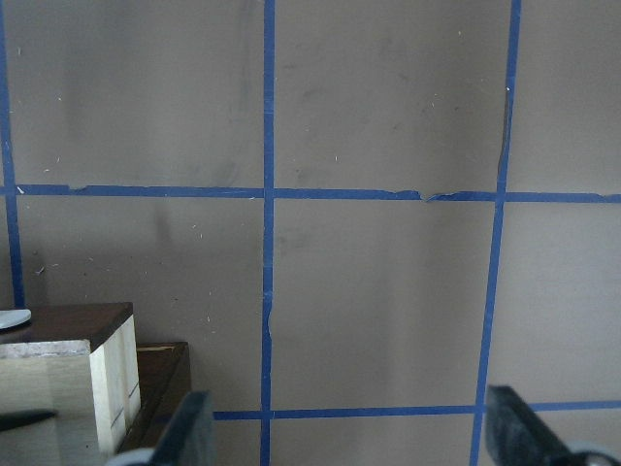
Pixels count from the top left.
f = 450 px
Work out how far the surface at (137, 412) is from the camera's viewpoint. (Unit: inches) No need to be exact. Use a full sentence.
From the viewpoint of this photo, the surface at (137, 412) is 13 inches away.
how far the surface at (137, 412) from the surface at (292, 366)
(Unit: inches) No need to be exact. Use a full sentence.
In the real scene, the surface at (137, 412) and the surface at (292, 366) are separated by 7 inches, point to point.
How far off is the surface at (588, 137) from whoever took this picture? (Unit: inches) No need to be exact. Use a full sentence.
Relative to the camera, the surface at (588, 137) sits at a depth of 18 inches.
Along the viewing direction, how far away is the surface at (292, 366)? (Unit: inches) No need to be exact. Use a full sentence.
Along the camera's viewing axis, the surface at (292, 366) is 19 inches out.
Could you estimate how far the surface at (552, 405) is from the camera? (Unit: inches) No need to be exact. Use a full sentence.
From where the picture was taken, the surface at (552, 405) is about 20 inches away.
